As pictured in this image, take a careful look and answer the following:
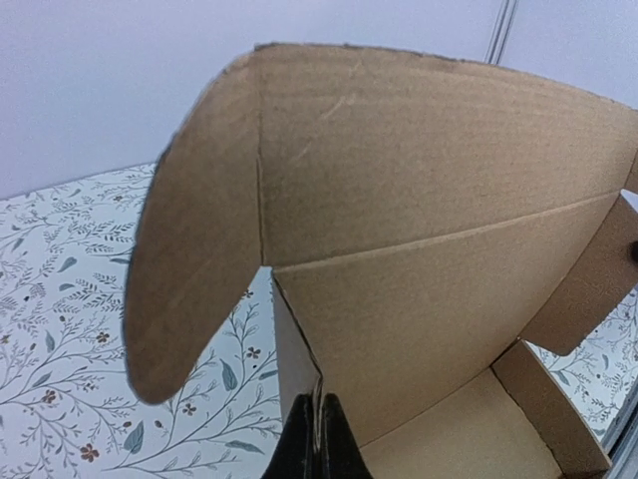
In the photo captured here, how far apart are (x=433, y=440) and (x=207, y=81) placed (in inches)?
23.11

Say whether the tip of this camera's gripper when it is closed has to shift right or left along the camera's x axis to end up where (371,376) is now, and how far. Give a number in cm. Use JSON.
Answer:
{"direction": "right", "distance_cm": 2.8}

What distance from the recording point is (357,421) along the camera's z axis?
7.94 inches

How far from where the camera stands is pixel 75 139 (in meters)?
0.457

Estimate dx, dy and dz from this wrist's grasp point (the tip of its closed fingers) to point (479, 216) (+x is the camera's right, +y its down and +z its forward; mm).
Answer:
(59, -59, 20)

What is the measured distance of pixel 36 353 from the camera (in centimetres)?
27.0

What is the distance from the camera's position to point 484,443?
10.50 inches

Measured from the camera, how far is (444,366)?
8.60 inches

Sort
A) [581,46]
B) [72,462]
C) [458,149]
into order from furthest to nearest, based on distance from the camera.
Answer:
[581,46] → [72,462] → [458,149]

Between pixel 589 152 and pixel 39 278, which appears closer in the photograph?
pixel 589 152

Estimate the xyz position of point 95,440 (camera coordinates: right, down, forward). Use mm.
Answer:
(-202, 188, 227)

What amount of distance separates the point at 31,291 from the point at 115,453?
24.1 cm

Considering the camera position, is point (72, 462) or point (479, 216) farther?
point (72, 462)

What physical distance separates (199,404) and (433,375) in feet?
0.682

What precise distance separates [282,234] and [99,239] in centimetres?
43.7

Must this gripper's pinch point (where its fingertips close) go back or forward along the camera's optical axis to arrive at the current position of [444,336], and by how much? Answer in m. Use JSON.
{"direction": "forward", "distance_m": 0.084}

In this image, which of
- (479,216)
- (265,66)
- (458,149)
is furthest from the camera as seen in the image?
(479,216)

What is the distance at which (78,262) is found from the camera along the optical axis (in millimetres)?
371

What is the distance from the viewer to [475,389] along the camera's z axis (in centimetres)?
31.0

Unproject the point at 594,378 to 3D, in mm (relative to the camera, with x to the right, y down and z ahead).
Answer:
(378, 196, 325)

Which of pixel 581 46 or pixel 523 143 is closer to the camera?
pixel 523 143

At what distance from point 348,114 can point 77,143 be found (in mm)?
584

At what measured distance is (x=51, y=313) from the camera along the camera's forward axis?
31.0cm

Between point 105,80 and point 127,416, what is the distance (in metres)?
0.468

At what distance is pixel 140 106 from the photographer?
481 millimetres

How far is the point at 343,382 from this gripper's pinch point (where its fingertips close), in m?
0.061

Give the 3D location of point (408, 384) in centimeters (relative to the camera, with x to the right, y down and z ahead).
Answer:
(6.0, 9.7, 20.1)
